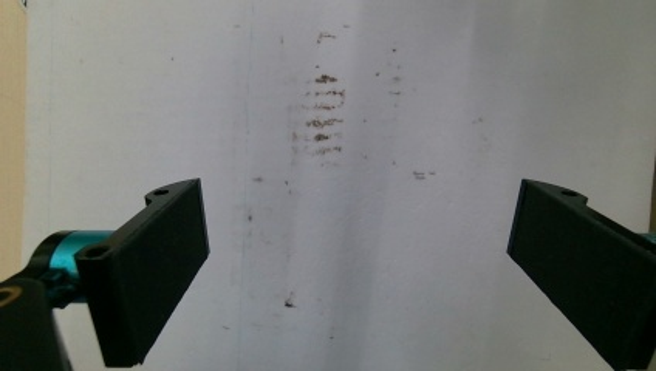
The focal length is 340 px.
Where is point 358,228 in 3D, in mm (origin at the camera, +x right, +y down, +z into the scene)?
(24, 34, 259)

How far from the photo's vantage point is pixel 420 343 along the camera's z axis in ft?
0.83

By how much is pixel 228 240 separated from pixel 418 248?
0.493 feet

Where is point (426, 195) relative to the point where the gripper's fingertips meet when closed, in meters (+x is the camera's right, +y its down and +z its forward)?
(0.064, 0.002, 0.140)

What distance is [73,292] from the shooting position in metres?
0.07

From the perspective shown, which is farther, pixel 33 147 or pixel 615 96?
pixel 33 147

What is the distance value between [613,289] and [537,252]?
2.5cm

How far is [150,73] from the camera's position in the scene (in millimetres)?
276

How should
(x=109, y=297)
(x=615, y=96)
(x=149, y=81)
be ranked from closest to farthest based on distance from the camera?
(x=109, y=297)
(x=615, y=96)
(x=149, y=81)

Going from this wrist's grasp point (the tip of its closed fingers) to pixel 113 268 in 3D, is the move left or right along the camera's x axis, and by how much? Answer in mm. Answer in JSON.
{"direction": "left", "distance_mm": 50}

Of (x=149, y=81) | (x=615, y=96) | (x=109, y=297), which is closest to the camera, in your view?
(x=109, y=297)

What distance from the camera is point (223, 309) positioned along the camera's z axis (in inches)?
10.75

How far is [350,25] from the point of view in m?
0.26

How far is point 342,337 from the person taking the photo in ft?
0.86

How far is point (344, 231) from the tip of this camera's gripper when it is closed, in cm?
15.0

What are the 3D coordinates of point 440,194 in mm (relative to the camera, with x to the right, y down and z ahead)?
(85, 7, 251)

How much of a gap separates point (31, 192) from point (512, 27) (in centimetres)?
41.7

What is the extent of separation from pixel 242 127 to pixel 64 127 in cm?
16.1

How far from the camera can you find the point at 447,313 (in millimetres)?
252

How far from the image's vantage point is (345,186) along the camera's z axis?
0.26 metres

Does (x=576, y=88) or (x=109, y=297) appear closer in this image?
(x=109, y=297)

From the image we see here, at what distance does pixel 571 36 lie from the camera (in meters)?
0.24

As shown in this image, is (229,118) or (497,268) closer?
(497,268)

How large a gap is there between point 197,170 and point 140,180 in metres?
0.05

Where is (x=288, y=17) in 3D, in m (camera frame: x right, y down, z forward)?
(-0.030, -0.131, 0.262)

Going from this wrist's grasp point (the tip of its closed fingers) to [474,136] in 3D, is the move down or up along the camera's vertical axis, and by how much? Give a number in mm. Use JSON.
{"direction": "up", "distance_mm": 42}

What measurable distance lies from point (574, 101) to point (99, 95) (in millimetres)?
374
